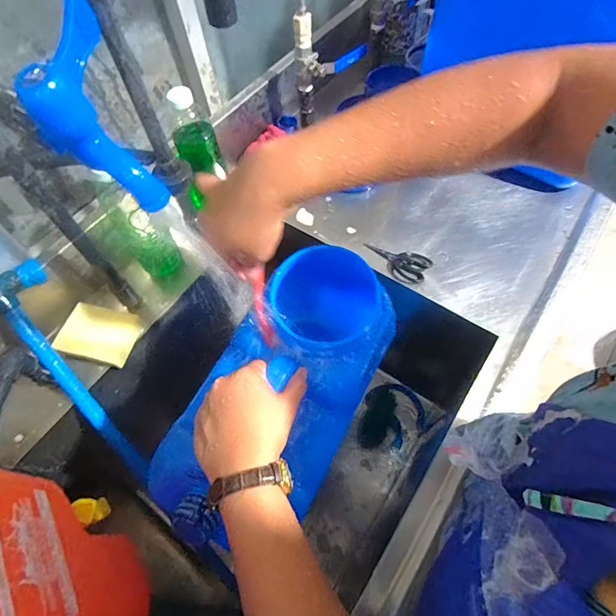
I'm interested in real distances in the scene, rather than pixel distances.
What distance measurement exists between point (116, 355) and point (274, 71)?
0.555 metres

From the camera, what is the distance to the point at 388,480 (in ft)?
2.549

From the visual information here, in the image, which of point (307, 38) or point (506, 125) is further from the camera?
point (307, 38)

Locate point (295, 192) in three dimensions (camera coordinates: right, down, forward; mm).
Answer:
(-9, -89, 299)

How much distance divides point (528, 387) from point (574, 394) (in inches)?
47.75

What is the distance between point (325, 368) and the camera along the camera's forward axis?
41.0 cm

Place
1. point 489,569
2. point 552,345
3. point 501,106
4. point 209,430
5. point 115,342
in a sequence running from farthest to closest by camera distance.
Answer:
point 552,345 → point 115,342 → point 209,430 → point 501,106 → point 489,569

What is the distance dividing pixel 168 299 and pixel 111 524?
0.375 meters

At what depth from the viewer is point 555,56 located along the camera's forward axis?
0.849 ft

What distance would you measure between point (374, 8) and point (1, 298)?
0.785 metres

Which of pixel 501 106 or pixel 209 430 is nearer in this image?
pixel 501 106

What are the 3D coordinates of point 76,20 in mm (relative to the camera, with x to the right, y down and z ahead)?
(-121, -150, 202)

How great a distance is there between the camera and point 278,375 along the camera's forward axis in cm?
37.9

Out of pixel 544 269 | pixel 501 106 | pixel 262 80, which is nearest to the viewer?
pixel 501 106

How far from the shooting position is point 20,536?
28.6 cm

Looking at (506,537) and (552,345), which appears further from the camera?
(552,345)

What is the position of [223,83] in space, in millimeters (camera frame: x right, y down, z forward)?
(-159, -420, 726)

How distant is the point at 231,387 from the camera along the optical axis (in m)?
0.337

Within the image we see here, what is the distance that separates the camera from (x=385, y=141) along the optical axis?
0.929ft

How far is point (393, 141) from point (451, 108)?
0.141 ft

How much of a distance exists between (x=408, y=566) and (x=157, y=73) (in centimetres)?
82.8

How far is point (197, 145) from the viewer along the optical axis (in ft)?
1.825

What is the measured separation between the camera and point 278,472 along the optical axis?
29.8 centimetres
